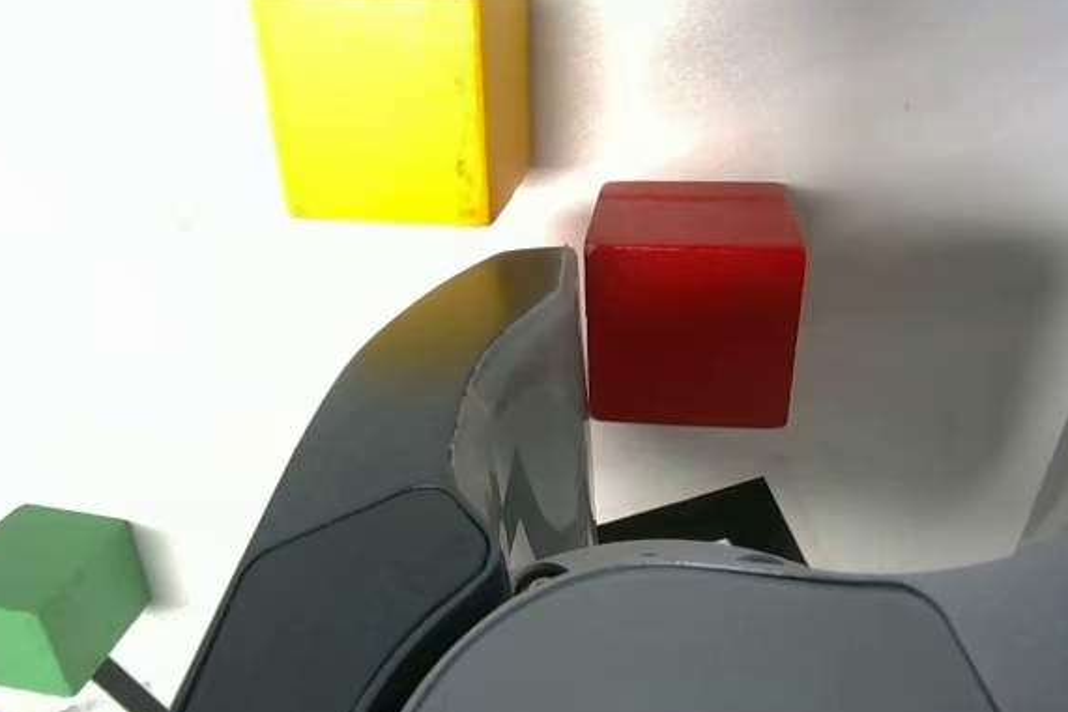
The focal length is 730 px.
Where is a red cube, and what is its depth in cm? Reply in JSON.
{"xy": [692, 329], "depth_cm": 13.9}
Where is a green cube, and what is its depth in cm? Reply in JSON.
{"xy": [53, 591], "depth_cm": 22.1}
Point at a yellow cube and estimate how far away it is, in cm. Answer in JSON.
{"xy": [389, 99], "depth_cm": 12.6}
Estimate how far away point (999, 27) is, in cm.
14.4
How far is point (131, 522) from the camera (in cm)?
24.9
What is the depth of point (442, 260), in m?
0.185
